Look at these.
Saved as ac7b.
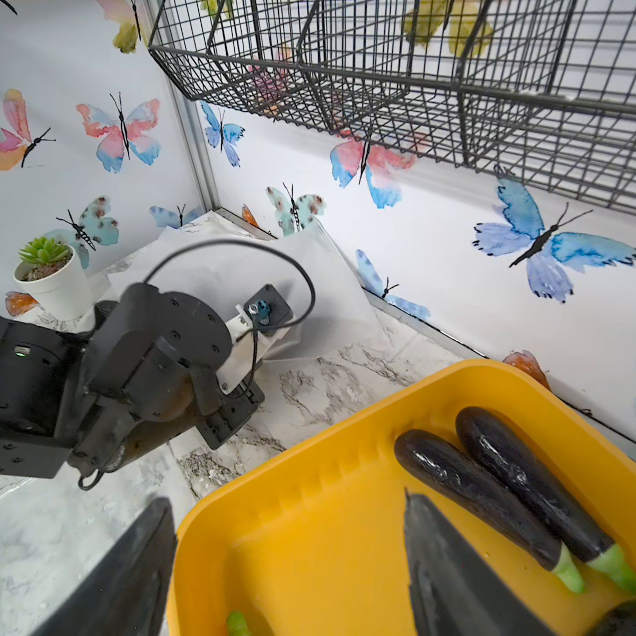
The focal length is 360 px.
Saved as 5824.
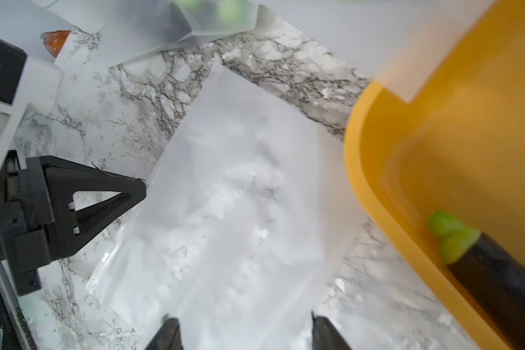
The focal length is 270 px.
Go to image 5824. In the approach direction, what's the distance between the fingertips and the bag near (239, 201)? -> Estimated 5.9 inches.
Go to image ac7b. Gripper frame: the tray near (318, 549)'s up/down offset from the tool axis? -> Shift 9.1 inches down to line up.
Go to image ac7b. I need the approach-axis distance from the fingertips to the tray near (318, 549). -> 5.4 inches more.
